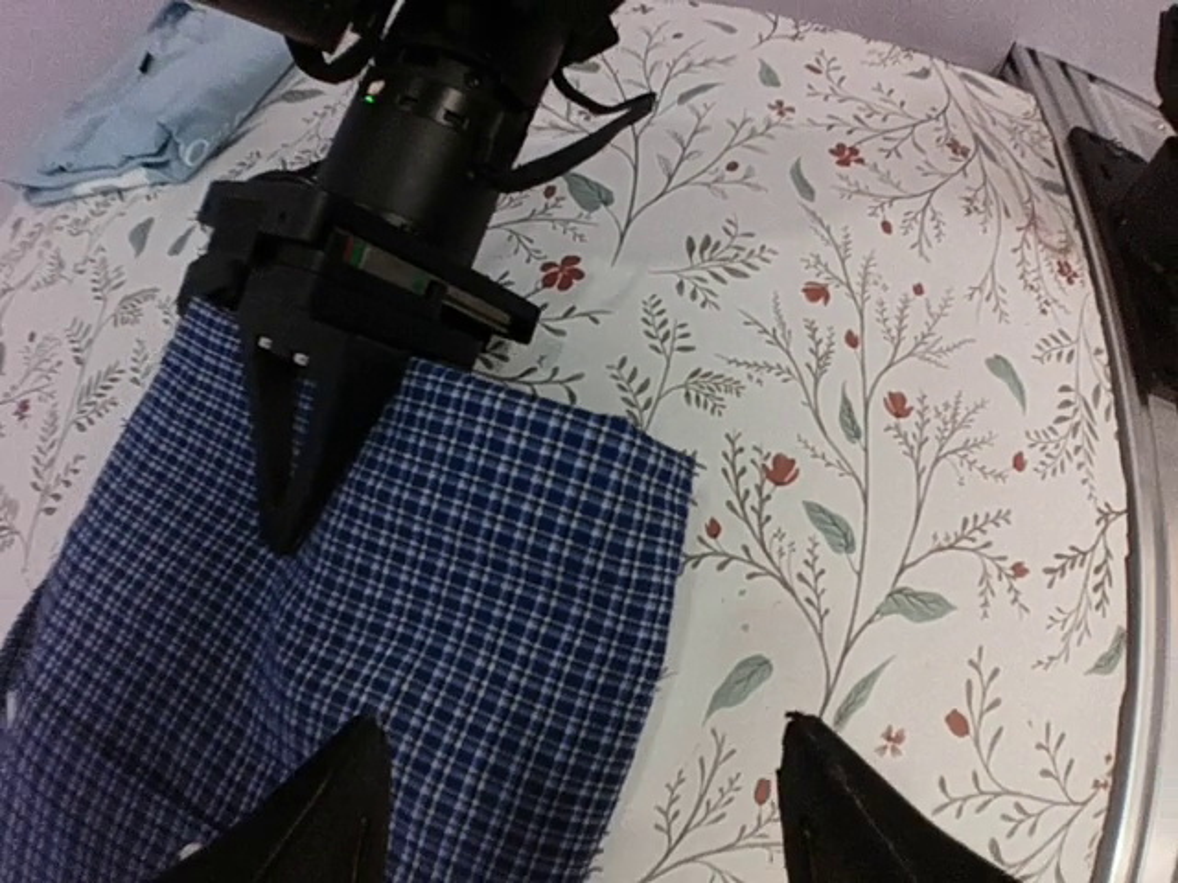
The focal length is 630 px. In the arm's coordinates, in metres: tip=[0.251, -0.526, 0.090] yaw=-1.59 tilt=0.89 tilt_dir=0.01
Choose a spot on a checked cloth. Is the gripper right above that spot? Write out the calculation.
Checked cloth: pixel (497, 523)
Where the gripper would land: (593, 737)
Error right in the picture: about -0.022 m
Error up in the picture: about 0.049 m
Picture right, in the arm's axes = (cos(yaw), sin(yaw)) = (cos(-1.59), sin(-1.59)) = (-0.019, -1.000)
Picture up, in the arm's axes = (-sin(yaw), cos(yaw)) = (1.000, -0.019)
Move = error right * picture right + error up * picture up = -0.022 * (-0.019, -1.000) + 0.049 * (1.000, -0.019) = (0.049, 0.021) m
Goal = tip + move = (0.251, -0.526) + (0.049, 0.021) = (0.300, -0.505) m
Distance to move = sqrt(0.049^2 + 0.021^2) = 0.053 m
Lined up (within 0.02 m)? 0.053 >= 0.02, so no
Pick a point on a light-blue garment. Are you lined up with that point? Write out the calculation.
Light-blue garment: pixel (181, 91)
Where the gripper would land: (593, 737)
Error right in the picture: about -0.245 m
Error up in the picture: about 0.313 m
Picture right, in the arm's axes = (cos(yaw), sin(yaw)) = (cos(-1.59), sin(-1.59)) = (-0.019, -1.000)
Picture up, in the arm's axes = (-sin(yaw), cos(yaw)) = (1.000, -0.019)
Move = error right * picture right + error up * picture up = -0.245 * (-0.019, -1.000) + 0.313 * (1.000, -0.019) = (0.318, 0.239) m
Goal = tip + move = (0.251, -0.526) + (0.318, 0.239) = (0.569, -0.287) m
Distance to move = sqrt(0.318^2 + 0.239^2) = 0.398 m
Lined up (within 0.02 m)? 0.398 >= 0.02, so no
